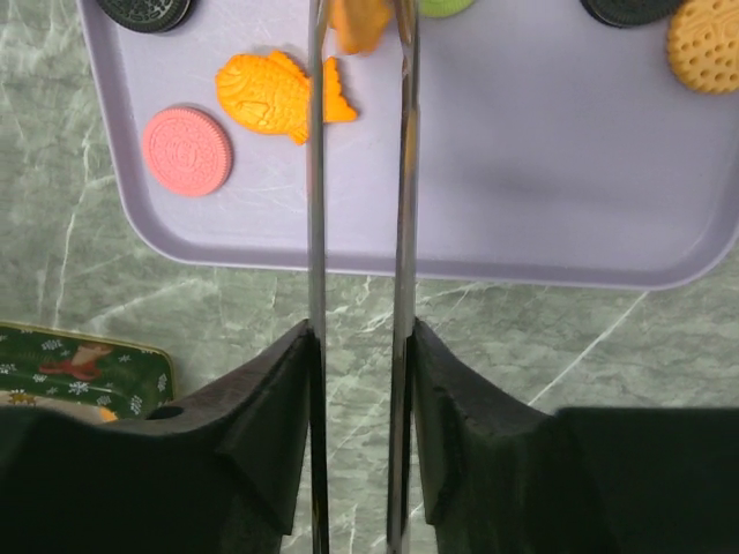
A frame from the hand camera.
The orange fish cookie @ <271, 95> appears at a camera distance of 0.202 metres.
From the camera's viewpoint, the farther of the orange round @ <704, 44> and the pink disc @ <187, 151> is the pink disc.
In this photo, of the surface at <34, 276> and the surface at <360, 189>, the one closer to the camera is the surface at <360, 189>.
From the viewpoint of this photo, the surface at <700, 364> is 0.259 metres away.
